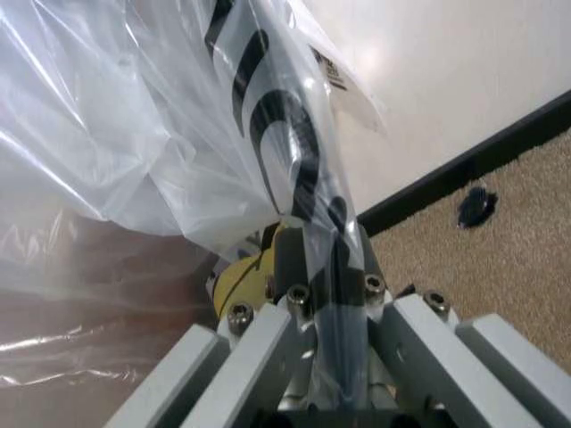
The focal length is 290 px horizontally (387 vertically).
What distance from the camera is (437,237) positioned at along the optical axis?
0.47 m

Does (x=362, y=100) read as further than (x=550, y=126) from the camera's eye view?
No

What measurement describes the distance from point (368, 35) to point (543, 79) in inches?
9.32

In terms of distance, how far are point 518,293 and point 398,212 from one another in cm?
19.2

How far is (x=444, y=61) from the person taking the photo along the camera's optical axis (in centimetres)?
36.8

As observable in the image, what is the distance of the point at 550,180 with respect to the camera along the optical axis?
0.39 metres

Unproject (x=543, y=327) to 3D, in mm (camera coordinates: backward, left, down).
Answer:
(-333, -303, 97)

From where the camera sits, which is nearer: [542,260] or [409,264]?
[542,260]

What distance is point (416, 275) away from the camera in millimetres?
464

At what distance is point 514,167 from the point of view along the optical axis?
0.43 meters

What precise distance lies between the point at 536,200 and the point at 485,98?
12.5 cm

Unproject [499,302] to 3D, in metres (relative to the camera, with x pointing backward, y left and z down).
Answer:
(-0.373, -0.281, 0.085)

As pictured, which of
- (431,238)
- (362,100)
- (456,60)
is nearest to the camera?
(362,100)

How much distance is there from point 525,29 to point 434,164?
0.537 ft

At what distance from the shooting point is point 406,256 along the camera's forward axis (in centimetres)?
48.9

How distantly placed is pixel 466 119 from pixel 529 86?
7.6cm

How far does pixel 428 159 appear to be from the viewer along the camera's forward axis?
1.485 ft

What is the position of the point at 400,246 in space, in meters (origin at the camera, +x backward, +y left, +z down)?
(-0.504, -0.204, 0.040)

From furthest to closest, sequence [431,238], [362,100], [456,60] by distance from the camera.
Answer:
[431,238]
[456,60]
[362,100]

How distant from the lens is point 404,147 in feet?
1.46

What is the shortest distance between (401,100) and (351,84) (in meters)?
0.13

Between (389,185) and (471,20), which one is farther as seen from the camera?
(389,185)

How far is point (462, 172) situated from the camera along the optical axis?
0.45m
